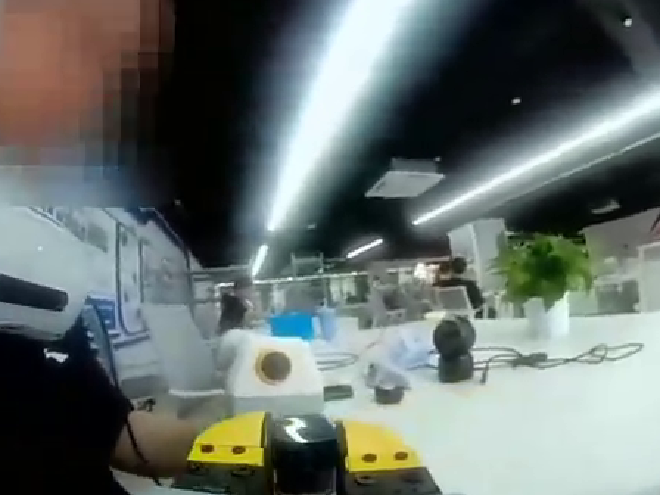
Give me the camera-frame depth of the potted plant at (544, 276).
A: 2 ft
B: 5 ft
A

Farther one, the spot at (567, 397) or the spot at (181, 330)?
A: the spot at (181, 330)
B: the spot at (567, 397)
A

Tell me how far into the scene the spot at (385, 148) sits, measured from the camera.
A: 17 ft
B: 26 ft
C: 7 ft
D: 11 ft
D

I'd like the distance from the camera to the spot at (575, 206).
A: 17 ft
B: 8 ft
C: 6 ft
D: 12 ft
D

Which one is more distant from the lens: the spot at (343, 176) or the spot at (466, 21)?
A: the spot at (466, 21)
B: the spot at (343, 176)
B

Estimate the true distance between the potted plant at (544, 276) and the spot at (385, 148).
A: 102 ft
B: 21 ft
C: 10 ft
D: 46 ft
C

